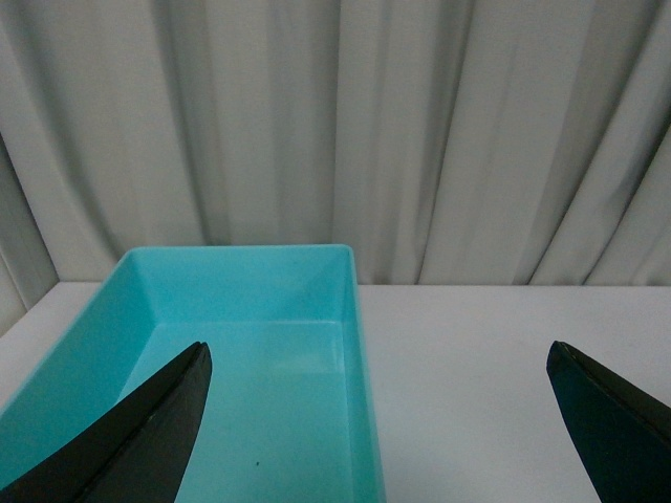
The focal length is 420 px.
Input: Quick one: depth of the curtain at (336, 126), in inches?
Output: 17.8 inches
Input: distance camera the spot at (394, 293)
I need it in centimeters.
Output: 55.5 centimeters
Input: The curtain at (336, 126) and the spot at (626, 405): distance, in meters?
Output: 0.416 meters
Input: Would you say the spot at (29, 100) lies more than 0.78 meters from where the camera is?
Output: no
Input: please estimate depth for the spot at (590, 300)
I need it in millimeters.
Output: 551 millimeters
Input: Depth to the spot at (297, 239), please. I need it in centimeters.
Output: 52.8 centimeters
